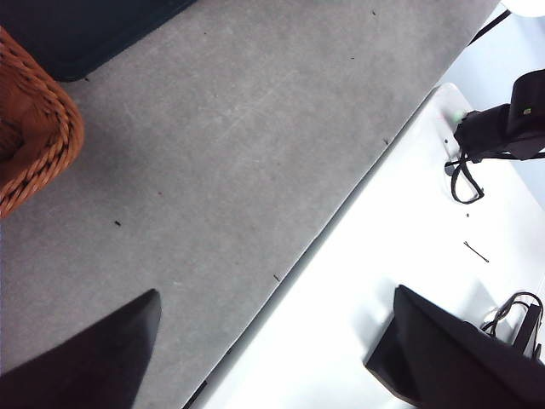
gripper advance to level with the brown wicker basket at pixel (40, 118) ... 16cm
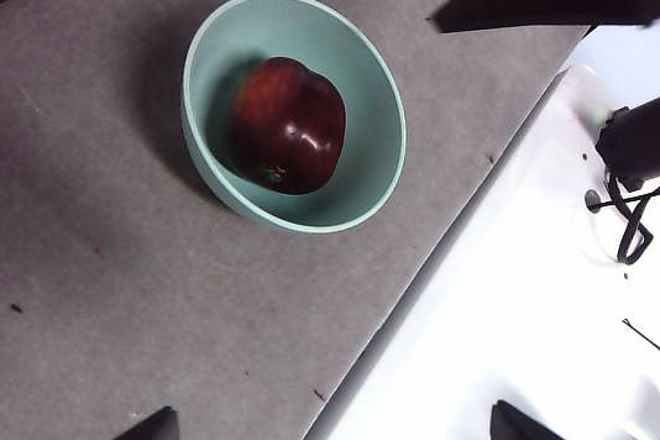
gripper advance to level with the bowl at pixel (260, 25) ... 22cm
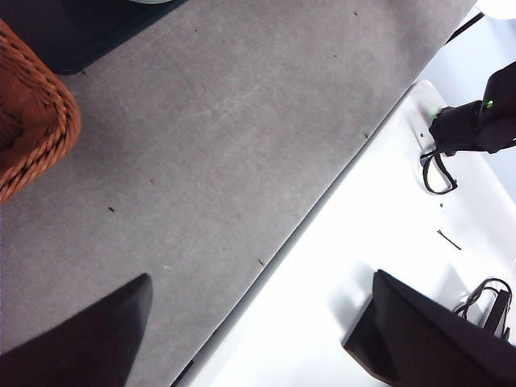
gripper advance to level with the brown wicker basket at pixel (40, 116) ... 16cm
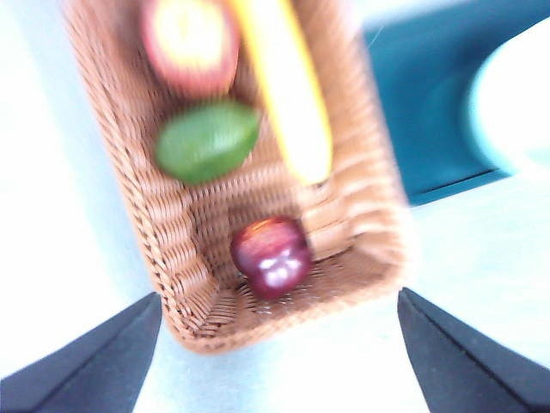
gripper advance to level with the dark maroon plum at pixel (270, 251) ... 16cm
